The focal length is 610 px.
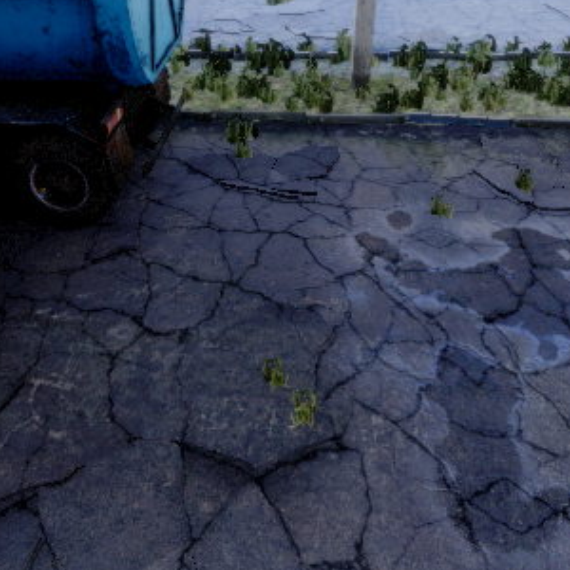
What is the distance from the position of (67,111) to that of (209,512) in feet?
14.0

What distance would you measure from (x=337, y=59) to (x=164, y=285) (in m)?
6.99

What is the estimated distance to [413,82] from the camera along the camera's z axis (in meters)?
10.7

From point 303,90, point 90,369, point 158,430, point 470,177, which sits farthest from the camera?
point 303,90

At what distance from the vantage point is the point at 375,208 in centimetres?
755

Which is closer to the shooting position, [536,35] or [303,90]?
[303,90]

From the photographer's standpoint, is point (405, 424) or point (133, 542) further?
point (405, 424)

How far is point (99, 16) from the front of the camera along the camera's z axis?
5.28 meters

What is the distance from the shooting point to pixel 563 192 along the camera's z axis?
7893 mm

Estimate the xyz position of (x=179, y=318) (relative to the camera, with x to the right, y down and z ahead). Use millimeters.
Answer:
(-1039, 286, 5984)

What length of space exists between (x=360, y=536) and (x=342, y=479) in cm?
40

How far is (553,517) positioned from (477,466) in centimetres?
52

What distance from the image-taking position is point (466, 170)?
27.2 feet

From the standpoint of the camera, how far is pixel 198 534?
4455 mm

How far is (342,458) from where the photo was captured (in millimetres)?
4952

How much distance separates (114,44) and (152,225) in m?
2.31

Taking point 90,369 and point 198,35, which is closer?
point 90,369

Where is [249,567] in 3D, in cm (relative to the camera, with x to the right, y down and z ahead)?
(-26, 172, 430)

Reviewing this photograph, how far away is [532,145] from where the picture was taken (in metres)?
8.73

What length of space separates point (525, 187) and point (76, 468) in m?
6.04

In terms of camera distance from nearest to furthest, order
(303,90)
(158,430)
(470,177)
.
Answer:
1. (158,430)
2. (470,177)
3. (303,90)

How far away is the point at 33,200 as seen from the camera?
675 centimetres

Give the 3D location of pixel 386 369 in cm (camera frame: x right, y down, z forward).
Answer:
(83, 66, 563)
